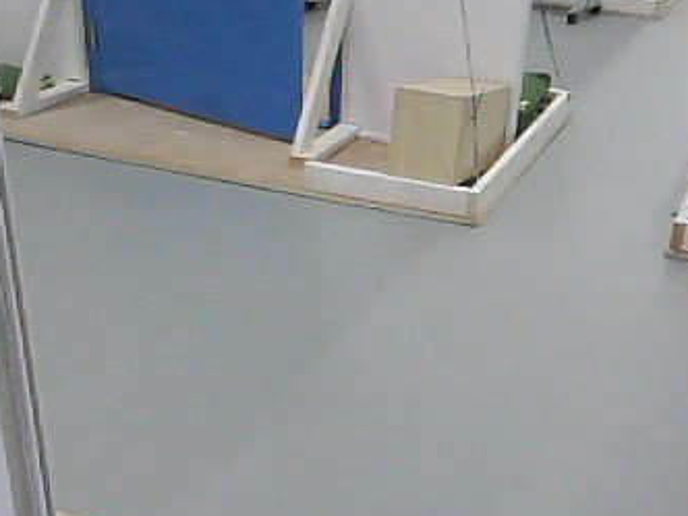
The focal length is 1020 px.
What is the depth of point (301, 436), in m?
1.874
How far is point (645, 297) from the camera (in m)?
2.413
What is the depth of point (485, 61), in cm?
309.2
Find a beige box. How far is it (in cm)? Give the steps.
Position in the image: (440, 148)
Endpoints: (451, 79), (451, 183)
Size in the image = 183 - 79 = 104 px
True size ≈ 28.9 cm
Depth = focal length * true size / size in the image = 1020 * 28.9 / 104 = 283.4 cm
